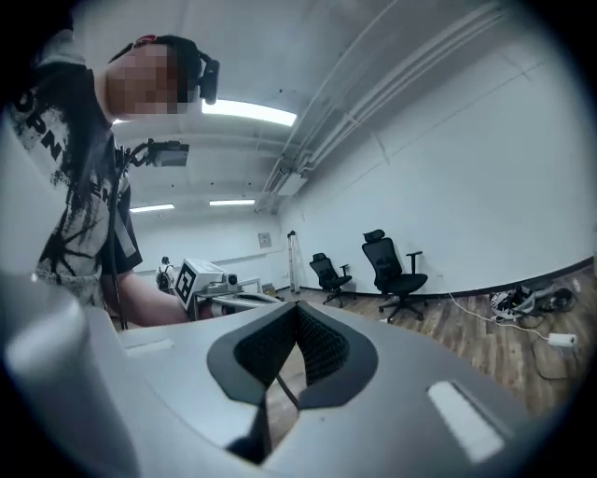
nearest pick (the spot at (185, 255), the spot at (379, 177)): The spot at (379, 177)
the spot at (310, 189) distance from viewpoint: 361 cm
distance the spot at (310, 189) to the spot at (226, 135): 230 cm
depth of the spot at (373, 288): 229 cm
